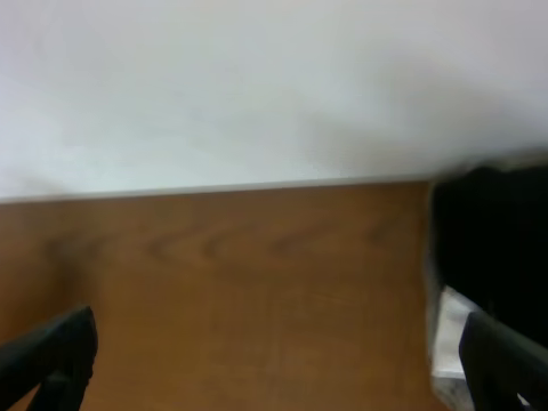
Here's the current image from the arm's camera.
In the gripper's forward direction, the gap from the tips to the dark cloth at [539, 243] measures 21 cm.
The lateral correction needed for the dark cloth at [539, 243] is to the right.
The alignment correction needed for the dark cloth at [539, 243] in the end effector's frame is 23 cm to the right and 10 cm down.
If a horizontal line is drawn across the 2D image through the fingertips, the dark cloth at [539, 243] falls above it.
